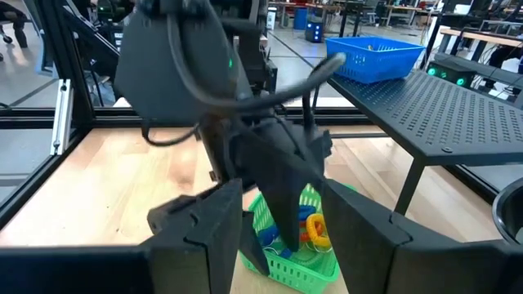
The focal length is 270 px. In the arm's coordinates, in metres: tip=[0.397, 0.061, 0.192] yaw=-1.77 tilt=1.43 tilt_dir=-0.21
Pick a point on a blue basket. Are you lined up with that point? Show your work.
Blue basket: at (384, 62)
Where the gripper would land if lowered straight down: below the image
Error right in the image ~ 0.195 m
Error up in the image ~ 0.359 m
Image right, in the arm's axes = (cos(yaw), sin(yaw)) = (cos(-1.77), sin(-1.77)) = (-0.198, -0.980)
Image up, in the arm's axes = (-sin(yaw), cos(yaw)) = (0.980, -0.198)
Move = error right * image right + error up * image up = 0.195 * (-0.198, -0.980) + 0.359 * (0.980, -0.198) = (0.313, -0.262) m
Target = tip + move = (0.397, 0.061) + (0.313, -0.262) = (0.710, -0.201) m
Length of the move = sqrt(0.313**2 + (-0.262)**2) = 0.408 m
Lined up (within 0.02 m)? 0.408 >= 0.02, so no
